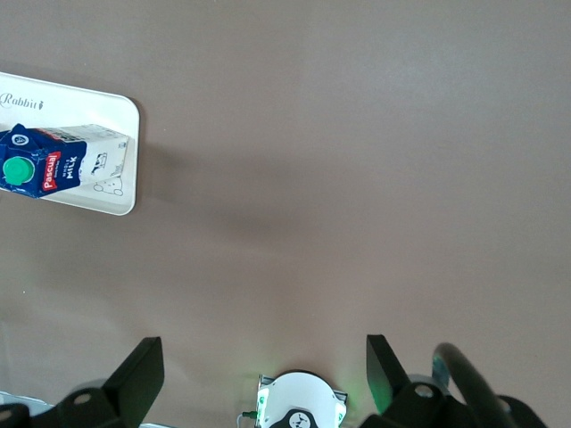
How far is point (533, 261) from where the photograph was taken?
0.58 meters

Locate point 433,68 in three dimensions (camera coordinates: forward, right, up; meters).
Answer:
(0.522, 0.222, 0.225)

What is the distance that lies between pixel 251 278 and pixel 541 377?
57.7 cm

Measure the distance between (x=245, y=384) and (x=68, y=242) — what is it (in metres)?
0.47

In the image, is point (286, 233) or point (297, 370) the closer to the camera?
point (286, 233)

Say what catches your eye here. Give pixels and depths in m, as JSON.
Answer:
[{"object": "milk", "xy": [44, 165], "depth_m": 0.455}]

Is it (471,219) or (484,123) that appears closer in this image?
(484,123)

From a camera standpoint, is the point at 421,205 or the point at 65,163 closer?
the point at 65,163

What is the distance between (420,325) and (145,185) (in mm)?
577

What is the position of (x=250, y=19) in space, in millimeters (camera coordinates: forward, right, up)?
(537, -59, 308)

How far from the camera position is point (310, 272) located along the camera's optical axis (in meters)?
0.65

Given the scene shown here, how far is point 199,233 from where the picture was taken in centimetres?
65.3

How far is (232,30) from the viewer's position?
1.789 ft

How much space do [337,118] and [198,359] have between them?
571mm

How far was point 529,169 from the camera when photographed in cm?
54.4

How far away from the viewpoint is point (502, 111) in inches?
20.71

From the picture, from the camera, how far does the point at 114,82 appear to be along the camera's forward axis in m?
0.59

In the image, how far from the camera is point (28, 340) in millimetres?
789
